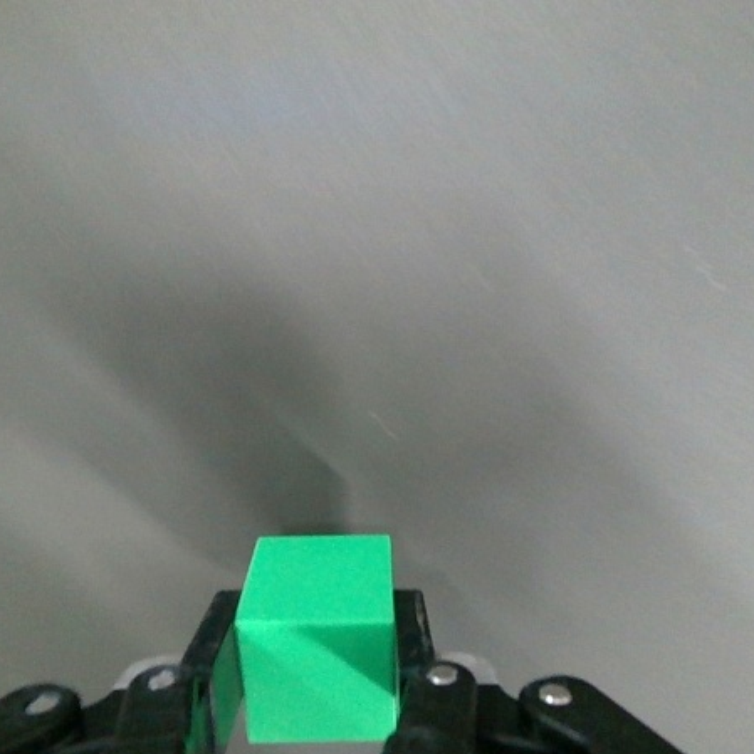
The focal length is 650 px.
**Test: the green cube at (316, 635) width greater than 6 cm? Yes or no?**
No

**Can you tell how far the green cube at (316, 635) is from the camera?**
That's 14.1 cm.

